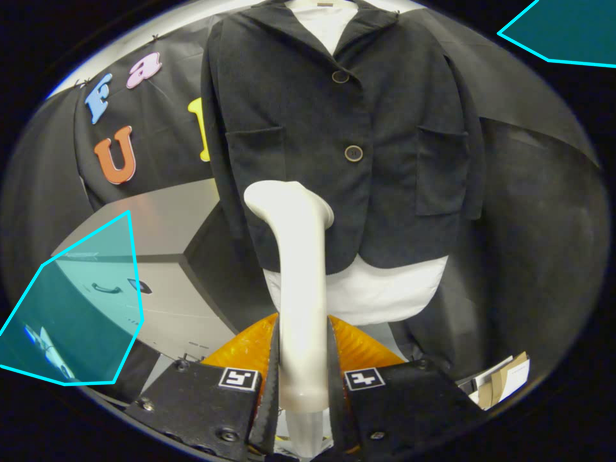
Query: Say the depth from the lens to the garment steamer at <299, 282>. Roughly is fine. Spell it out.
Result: Five inches
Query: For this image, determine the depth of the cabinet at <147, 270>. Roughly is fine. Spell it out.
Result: Nine inches
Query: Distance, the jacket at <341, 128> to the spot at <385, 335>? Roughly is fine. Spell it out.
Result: Forty-seven inches
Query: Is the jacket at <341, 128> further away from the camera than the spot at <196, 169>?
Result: No
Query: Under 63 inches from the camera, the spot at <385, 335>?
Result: Yes
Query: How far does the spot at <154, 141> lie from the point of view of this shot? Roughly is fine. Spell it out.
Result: Twenty-three inches
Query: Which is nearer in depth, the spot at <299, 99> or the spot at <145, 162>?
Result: The spot at <299, 99>
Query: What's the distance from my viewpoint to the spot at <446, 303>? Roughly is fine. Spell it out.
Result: Twenty-nine inches
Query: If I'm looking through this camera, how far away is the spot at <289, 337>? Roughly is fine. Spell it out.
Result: Four inches
